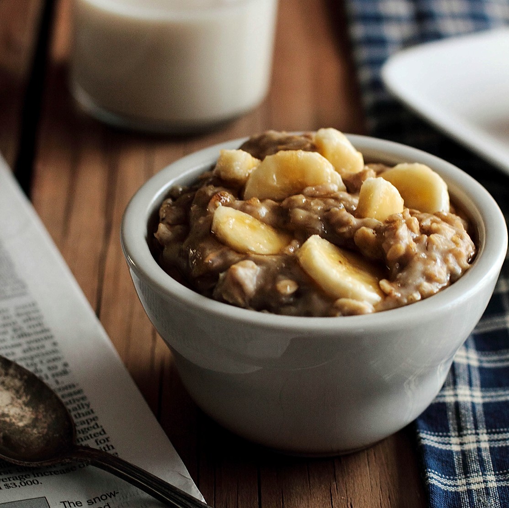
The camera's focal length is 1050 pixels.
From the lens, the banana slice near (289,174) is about 30.7 cm away.
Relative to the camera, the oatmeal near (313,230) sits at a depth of 29.5 cm.
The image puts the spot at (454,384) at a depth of 34.3 cm.
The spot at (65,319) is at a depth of 37.0 cm.
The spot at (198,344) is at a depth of 28.9 cm.
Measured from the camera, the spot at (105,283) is 39.9 cm away.
